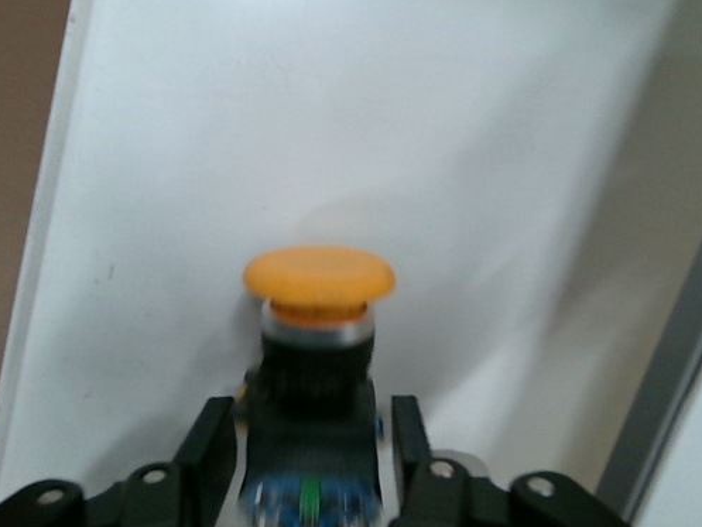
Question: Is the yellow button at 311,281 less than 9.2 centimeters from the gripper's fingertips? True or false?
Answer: true

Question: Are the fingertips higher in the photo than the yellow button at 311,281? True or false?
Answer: false

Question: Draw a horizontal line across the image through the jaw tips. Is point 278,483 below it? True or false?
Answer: true

